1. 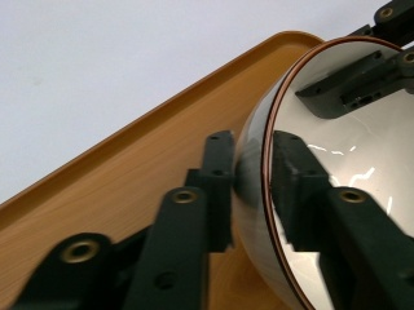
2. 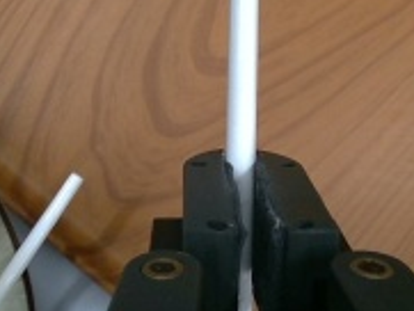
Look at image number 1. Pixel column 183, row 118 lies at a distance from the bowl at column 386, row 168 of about 5.5 inches.
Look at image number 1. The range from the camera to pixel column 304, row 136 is 5.8 inches.
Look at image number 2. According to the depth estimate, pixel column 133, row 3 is 7.2 inches from the camera.
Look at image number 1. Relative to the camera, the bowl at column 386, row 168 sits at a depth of 6.1 inches.
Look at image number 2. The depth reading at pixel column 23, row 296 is 5.5 inches.
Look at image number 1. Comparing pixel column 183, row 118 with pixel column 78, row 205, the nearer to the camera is pixel column 78, row 205.
